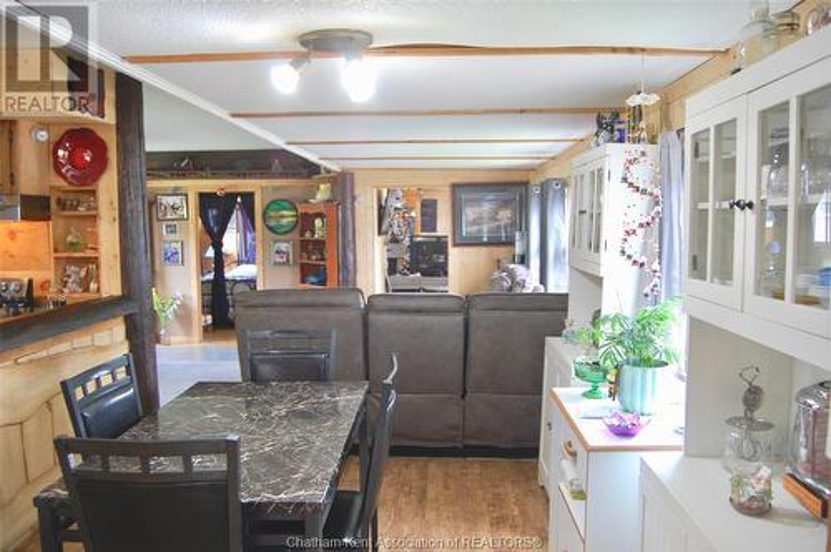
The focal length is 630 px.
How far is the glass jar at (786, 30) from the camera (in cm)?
157.2
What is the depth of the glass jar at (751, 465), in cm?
187.1
